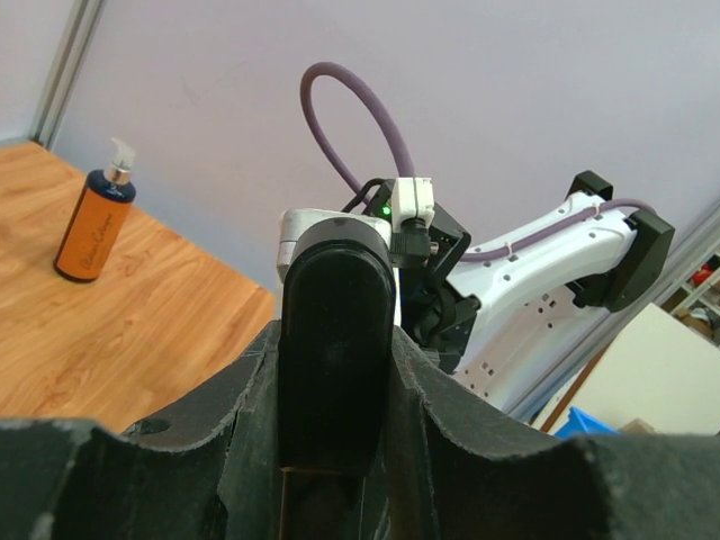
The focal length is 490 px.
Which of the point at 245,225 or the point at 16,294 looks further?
the point at 245,225

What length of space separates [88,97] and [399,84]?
1.739 feet

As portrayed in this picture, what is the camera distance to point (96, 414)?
0.459 m

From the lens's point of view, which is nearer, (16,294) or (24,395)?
(24,395)

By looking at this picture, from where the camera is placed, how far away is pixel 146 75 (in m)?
0.793

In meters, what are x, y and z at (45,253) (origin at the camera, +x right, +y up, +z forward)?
(-0.398, 0.021, 0.594)

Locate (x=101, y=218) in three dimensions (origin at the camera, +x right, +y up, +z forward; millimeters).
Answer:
(-298, 59, 547)

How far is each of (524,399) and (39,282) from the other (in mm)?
761

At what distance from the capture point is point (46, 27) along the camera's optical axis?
0.707 metres

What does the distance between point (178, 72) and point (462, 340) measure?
2.249 feet

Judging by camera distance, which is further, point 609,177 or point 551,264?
point 609,177

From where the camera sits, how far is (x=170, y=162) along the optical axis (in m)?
0.843

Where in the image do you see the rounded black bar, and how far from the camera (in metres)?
(336,338), 0.121 metres

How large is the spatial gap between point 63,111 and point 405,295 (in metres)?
0.807

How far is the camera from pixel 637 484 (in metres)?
0.033

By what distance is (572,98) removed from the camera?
756 mm

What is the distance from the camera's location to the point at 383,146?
80.9 cm

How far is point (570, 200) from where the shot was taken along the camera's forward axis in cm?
44.2
